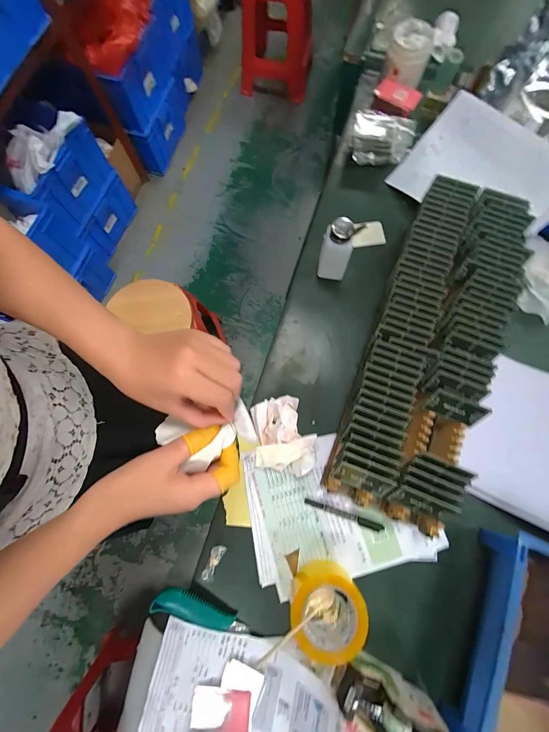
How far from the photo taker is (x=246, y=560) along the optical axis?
19.19 inches

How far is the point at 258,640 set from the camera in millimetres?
440

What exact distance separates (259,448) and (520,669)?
0.463 m

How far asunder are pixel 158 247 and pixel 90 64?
0.719m

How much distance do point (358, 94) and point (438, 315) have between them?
26.56 inches

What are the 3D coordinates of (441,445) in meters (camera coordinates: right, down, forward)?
(0.270, 0.128, 0.453)

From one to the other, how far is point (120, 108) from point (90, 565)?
1984mm

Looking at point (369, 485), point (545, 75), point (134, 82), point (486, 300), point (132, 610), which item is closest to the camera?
point (369, 485)

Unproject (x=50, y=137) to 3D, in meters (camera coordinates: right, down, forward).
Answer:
(-0.862, -0.876, 1.075)

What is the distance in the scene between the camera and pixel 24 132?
1.049 m

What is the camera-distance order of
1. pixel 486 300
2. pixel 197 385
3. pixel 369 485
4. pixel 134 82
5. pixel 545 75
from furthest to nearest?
pixel 134 82
pixel 545 75
pixel 486 300
pixel 369 485
pixel 197 385

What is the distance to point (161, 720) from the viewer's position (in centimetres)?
41.2

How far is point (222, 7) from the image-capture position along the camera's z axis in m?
1.784

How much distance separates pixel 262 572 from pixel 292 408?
0.895ft

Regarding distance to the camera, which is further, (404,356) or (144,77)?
(144,77)

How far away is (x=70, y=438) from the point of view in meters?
0.369

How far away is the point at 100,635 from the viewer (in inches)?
41.78

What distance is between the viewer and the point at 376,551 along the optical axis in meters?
0.472

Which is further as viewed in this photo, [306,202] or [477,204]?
[306,202]

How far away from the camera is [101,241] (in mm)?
1359

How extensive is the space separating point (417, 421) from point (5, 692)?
1688 millimetres

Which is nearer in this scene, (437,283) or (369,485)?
(369,485)

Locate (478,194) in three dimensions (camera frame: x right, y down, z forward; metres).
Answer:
(0.372, -0.313, 0.509)
